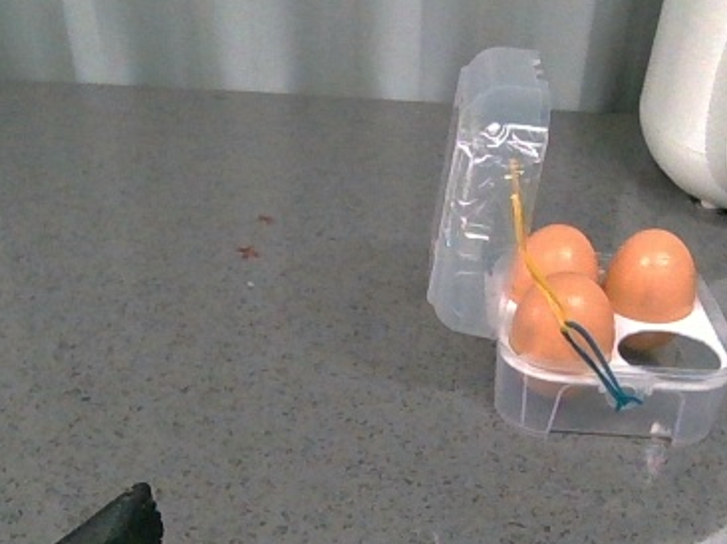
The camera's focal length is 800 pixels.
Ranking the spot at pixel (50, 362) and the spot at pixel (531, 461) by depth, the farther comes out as the spot at pixel (50, 362).
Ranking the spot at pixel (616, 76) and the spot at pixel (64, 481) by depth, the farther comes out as the spot at pixel (616, 76).
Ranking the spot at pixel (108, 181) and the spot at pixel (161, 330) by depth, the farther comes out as the spot at pixel (108, 181).
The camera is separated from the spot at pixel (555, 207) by 22 inches.
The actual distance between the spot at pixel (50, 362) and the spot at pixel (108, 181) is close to 9 inches.
